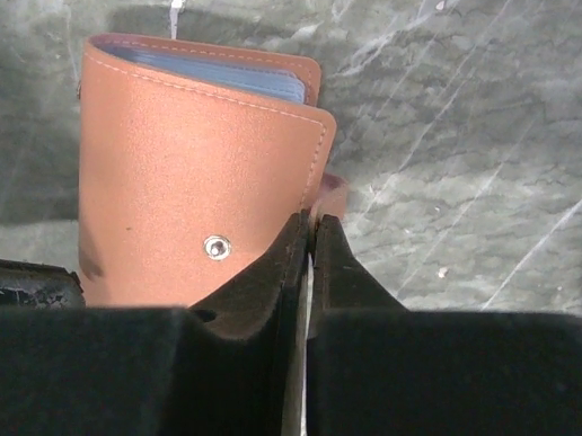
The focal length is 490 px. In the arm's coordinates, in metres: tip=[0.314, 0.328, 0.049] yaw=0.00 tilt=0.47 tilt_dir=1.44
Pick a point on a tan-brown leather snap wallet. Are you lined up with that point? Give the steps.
Tan-brown leather snap wallet: at (210, 132)
Going straight down, the gripper lands at: (313, 202)
Offset right in the image ≈ -0.029 m
Offset up in the image ≈ 0.029 m
Image right, in the arm's axes = (cos(yaw), sin(yaw)) = (cos(0.00), sin(0.00)) = (1.000, 0.000)
Image up, in the arm's axes = (-sin(yaw), cos(yaw)) = (0.000, 1.000)
Move = offset right * image right + offset up * image up = -0.029 * (1.000, 0.000) + 0.029 * (0.000, 1.000) = (-0.029, 0.029) m
Goal = tip + move = (0.314, 0.328) + (-0.029, 0.029) = (0.285, 0.357) m
Length of the move = sqrt((-0.029)^2 + 0.029^2) = 0.041 m
Lined up (within 0.02 m)? 0.041 >= 0.02, so no
